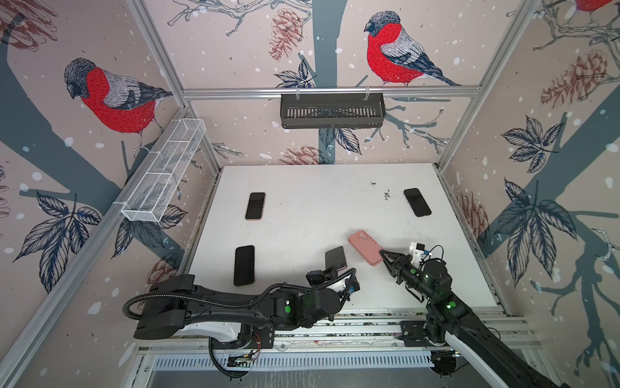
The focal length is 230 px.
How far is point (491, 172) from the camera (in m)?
0.899
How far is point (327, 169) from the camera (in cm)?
127.8
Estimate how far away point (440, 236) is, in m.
0.983
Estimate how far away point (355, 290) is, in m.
0.607
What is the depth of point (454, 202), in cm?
116.0
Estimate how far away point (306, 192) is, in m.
1.136
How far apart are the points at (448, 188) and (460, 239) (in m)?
0.323
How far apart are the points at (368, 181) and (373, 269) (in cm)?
45.4
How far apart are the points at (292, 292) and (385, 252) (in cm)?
36.6
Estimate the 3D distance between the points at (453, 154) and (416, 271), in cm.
75.4
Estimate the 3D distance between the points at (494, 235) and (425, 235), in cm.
24.2
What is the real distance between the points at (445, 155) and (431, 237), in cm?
48.5
